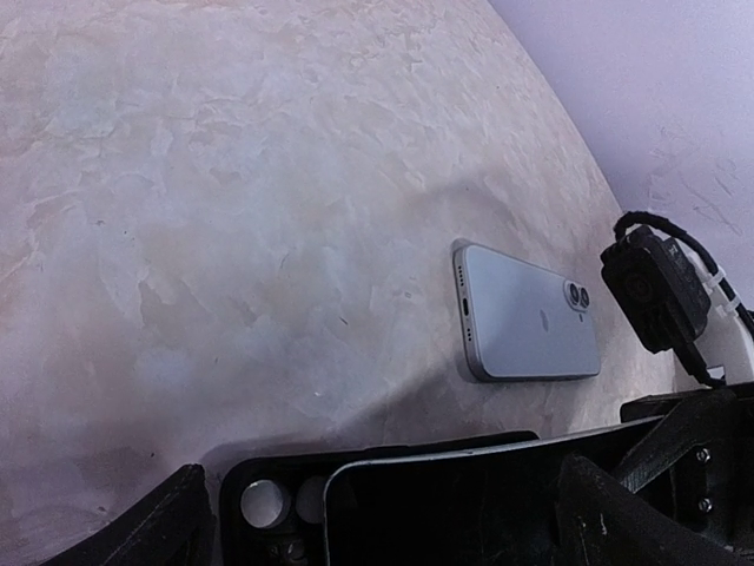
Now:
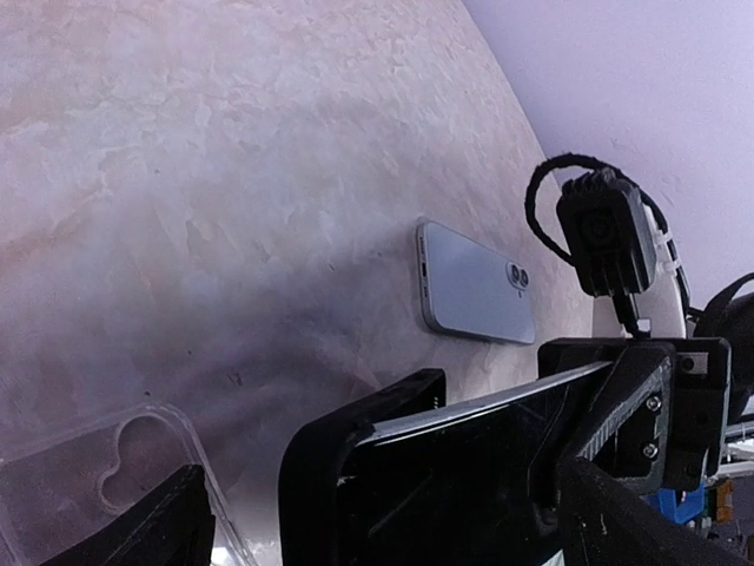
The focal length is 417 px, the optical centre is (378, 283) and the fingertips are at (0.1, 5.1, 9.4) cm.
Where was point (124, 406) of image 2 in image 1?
[75, 526]
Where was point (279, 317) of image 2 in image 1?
[273, 397]
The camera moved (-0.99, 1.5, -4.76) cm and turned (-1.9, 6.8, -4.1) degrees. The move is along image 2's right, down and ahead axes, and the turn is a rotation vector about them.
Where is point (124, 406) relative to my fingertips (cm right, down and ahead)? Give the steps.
In image 1: (75, 526)
Lens distortion: too large to triangulate
Depth by eye ≈ 11.6 cm
Right of the camera ≈ -8.4 cm
Down from the camera ≈ 4.0 cm
From the fingertips = (right, down, depth) - fingertips = (-8.4, 4.0, 11.6) - (0.1, 5.1, 9.4) = (-8.5, -1.1, 2.2) cm
If I closed now, would that point be between the fingertips? no
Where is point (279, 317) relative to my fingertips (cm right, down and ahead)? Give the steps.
In image 1: (273, 397)
Lens distortion: small
Corrected for the turn = (273, 397) rotated by (1.9, -6.8, 4.1) degrees = (212, 377)
Parallax in x = 212 - 279 = -67 px
Pixels from centre = 212 - 378 = -166 px
Depth = (focal length · move right - pixels from centre · move ahead) / parallax = (417 · (-0.99) - (-166) · (-4.76)) / (-67) = (-412.83 - 790.16) / (-67) = -1202.99 / (-67) = 18.0 cm
Right of the camera = (x - centre x) · depth / focal length = (279 - 378) · 18.0 / 417 = -4.3 cm
Down from the camera = (y - centre y) · depth / focal length = (317 - 283) · 18.0 / 417 = 1.5 cm
From the fingertips = (right, down, depth) - fingertips = (-4.3, 1.5, 18.0) - (0.1, 5.1, 9.4) = (-4.4, -3.6, 8.6) cm
If I closed now, would that point be between the fingertips? no
